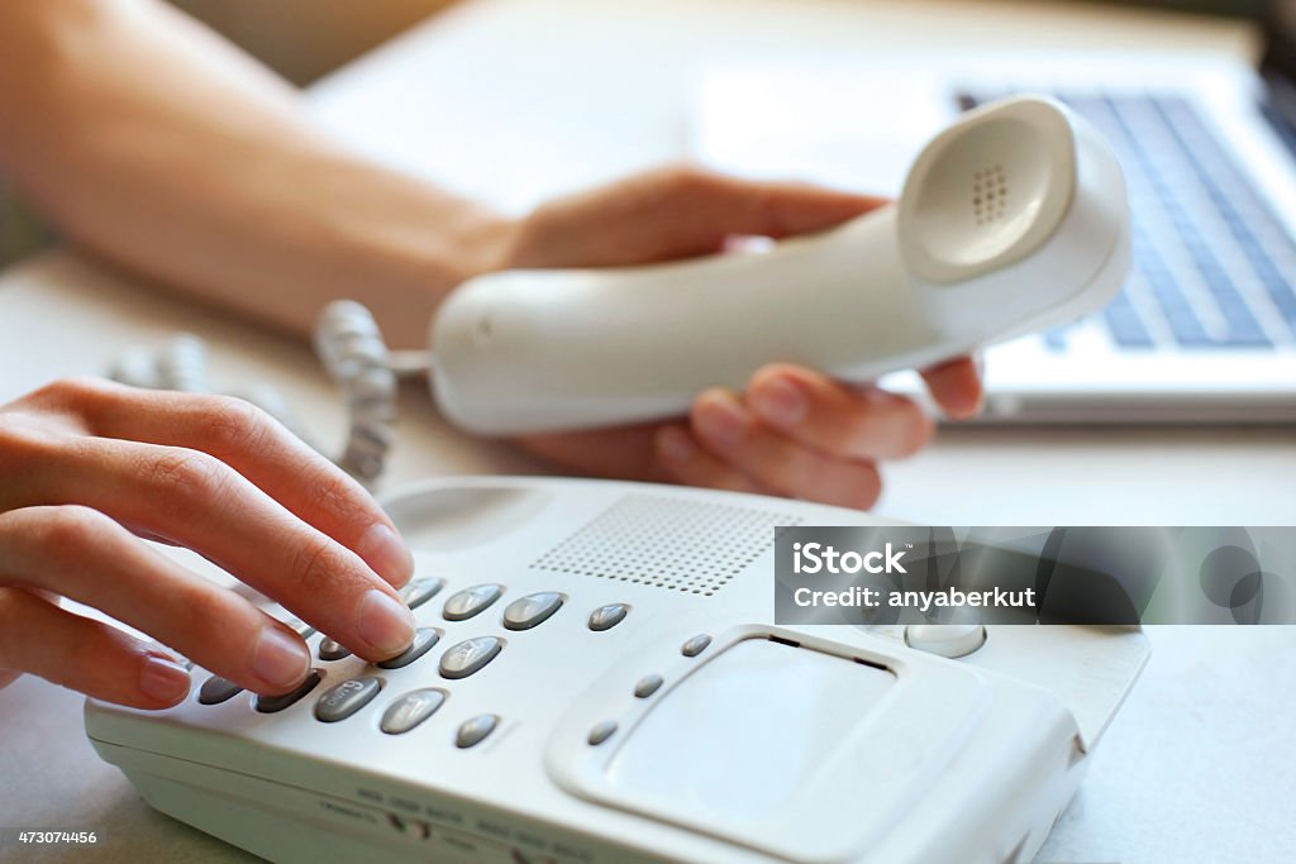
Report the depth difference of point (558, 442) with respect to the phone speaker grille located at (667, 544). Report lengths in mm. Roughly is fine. 124 millimeters
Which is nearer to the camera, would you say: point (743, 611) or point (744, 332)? point (743, 611)
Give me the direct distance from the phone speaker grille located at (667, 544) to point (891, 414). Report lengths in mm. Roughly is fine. 111 millimeters
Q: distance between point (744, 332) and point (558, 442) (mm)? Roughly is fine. 73 millimeters
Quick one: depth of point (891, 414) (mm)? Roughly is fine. 535 millimeters
